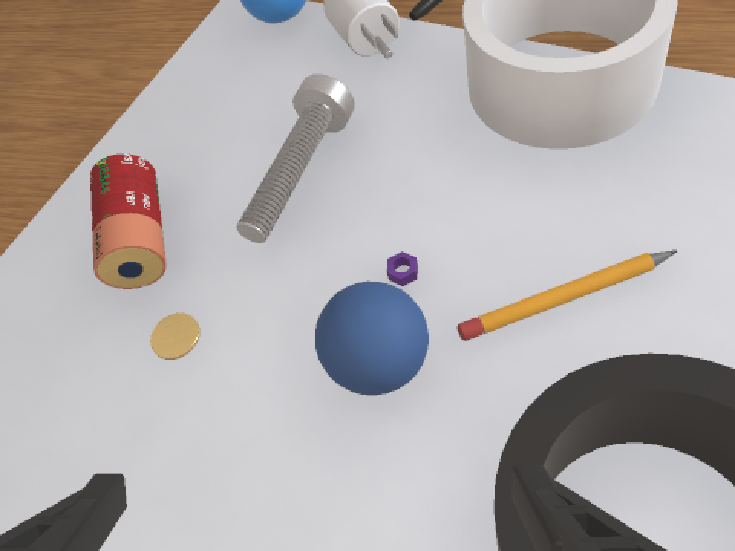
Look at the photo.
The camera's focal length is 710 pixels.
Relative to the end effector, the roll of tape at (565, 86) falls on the right.
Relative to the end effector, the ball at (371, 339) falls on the right.
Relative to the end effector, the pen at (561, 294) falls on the right.
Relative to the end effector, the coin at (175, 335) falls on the left.
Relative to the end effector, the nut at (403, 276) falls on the right.
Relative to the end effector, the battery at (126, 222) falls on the left.
